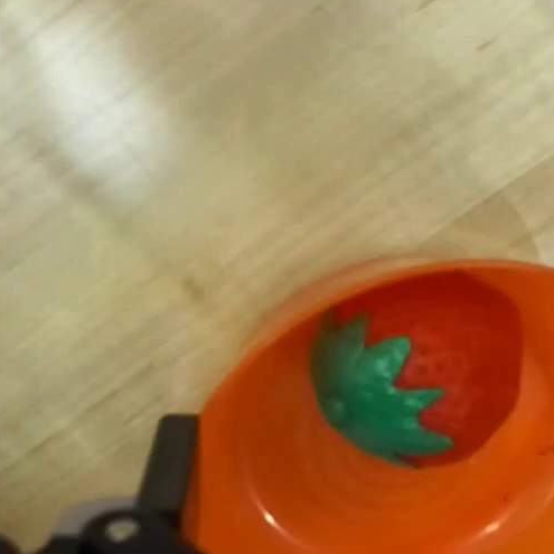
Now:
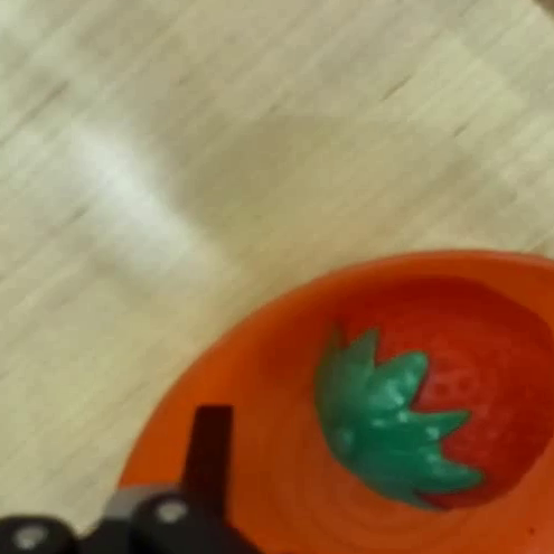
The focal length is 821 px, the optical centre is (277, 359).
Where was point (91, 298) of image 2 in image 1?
[128, 178]
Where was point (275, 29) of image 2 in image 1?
out of view
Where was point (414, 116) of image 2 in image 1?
[446, 28]
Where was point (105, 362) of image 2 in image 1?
[137, 240]
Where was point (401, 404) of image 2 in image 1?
moved
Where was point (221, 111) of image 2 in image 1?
[267, 6]
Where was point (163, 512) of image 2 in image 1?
on the gripper
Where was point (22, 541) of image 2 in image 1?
on the gripper
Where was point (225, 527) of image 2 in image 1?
on the gripper
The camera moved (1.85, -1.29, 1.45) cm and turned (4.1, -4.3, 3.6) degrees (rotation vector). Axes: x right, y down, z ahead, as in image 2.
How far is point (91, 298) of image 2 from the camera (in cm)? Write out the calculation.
Match in image 1: (128, 178)
Lens distortion: small
With the camera's turn undone = (128, 178) rotated by (-4.1, 4.3, -3.6) degrees = (183, 248)
Shift in x = 183 - 91 = 92 px
Pixels from centre = 183 - 277 = -94 px
Depth = (focal length × move right - pixels from centre × move ahead) / shift = (821 × 1.85 - (-94) × 1.45) / 92 = (1518.85 - (-136.3)) / 92 = 1655.15 / 92 = 18.0 cm
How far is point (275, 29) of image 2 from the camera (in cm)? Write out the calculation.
Match in image 1: out of view, so can't triangulate
Estimated depth ≈ 16.1 cm
